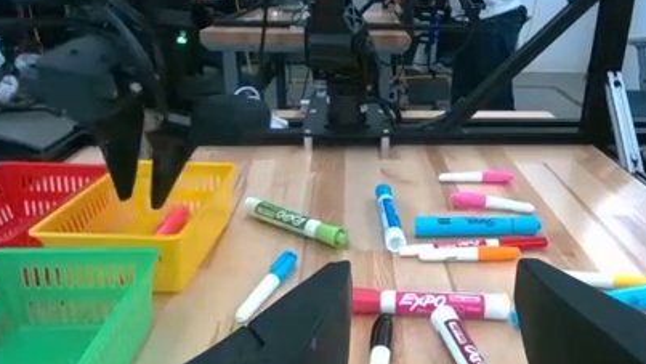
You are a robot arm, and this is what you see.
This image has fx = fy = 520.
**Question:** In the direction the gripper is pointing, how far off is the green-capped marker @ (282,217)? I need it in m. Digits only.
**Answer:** 0.364

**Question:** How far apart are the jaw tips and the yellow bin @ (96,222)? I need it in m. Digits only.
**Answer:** 0.425

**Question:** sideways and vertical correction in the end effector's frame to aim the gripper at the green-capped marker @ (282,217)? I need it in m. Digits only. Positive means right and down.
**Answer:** [-0.115, 0.133]

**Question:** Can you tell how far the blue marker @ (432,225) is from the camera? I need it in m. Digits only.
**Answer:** 0.492

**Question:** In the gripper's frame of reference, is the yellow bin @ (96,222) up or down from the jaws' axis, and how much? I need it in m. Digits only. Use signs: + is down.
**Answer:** 0.117

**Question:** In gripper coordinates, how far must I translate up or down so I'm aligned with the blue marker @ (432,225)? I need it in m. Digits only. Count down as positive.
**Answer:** 0.138

